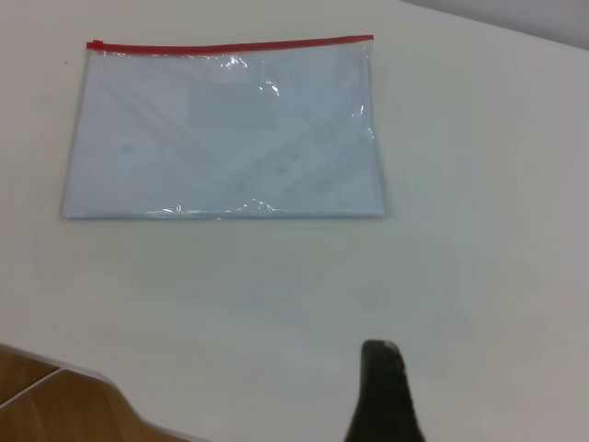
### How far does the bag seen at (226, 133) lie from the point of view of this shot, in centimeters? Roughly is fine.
60 centimeters

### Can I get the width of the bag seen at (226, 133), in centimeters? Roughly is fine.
32 centimeters

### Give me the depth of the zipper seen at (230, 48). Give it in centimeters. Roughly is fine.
66 centimeters

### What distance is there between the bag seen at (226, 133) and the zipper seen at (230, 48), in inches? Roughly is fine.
5 inches

